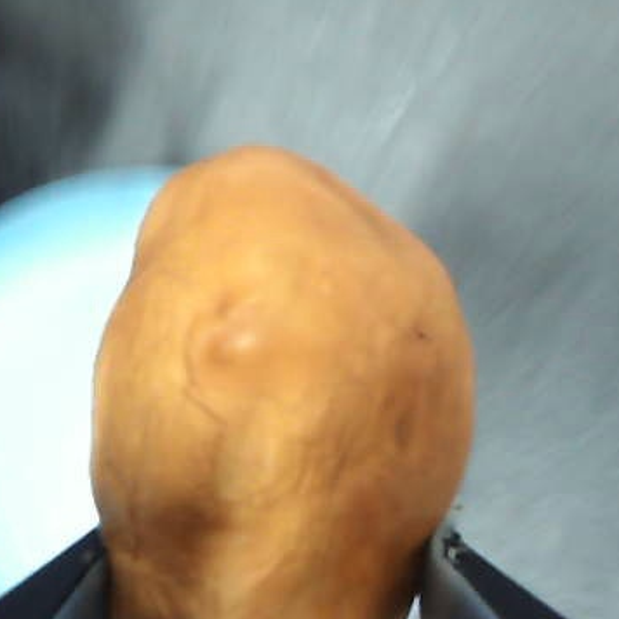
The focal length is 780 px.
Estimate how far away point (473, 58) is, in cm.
29.6
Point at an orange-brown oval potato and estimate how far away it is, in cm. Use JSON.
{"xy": [284, 371], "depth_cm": 9.5}
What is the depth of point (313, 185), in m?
0.11
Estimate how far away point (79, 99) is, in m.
0.30
